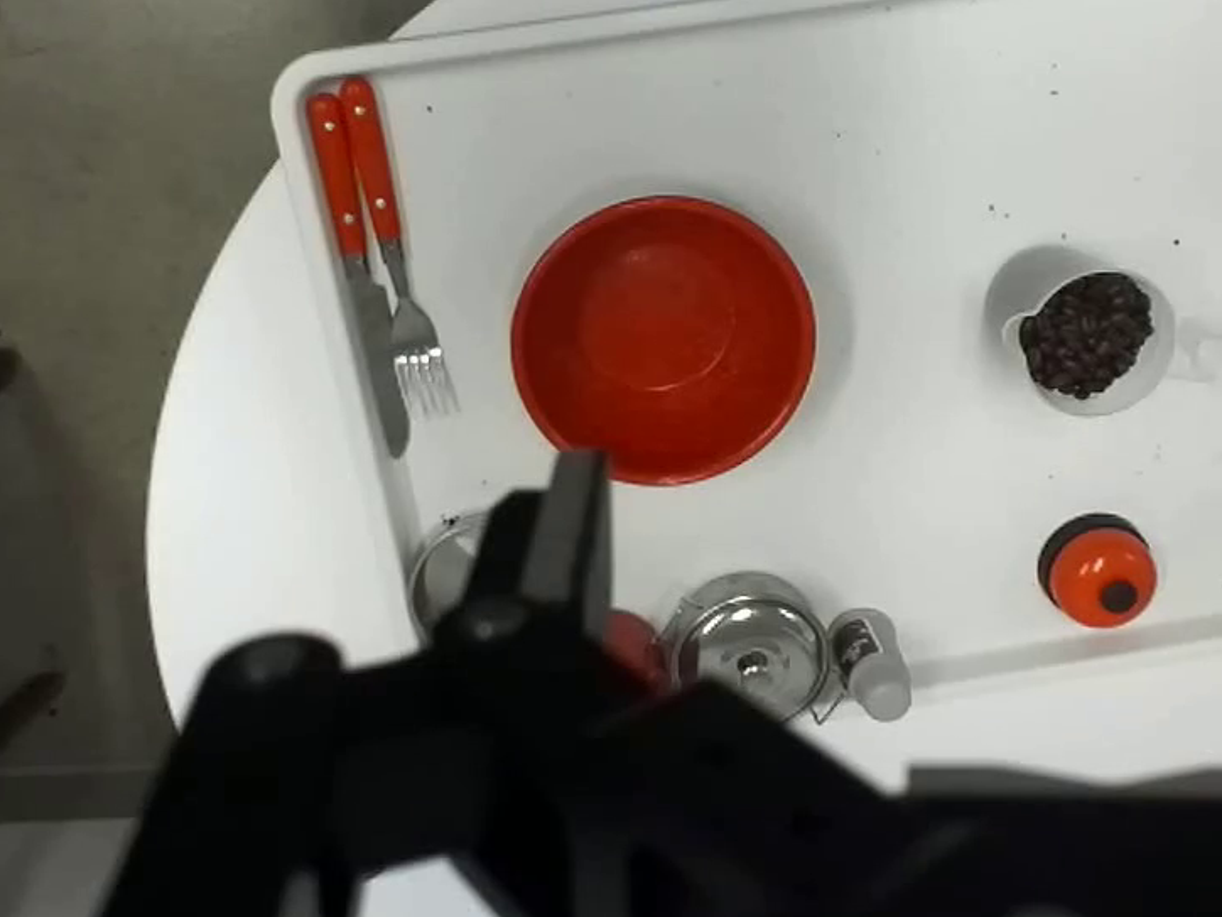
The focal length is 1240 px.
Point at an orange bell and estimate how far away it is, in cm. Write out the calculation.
Location: (1096, 563)
Endpoints: (1058, 530), (1140, 613)
Size in the image = sqrt((1140 - 1058)^2 + (613 - 530)^2) = 117 px
True size ≈ 6.9 cm
Distance from the camera = focal length * true size / size in the image = 1240 * 6.9 / 117 = 73.1 cm
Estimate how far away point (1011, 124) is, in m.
0.698
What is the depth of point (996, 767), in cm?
83.3
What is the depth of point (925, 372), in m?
0.740
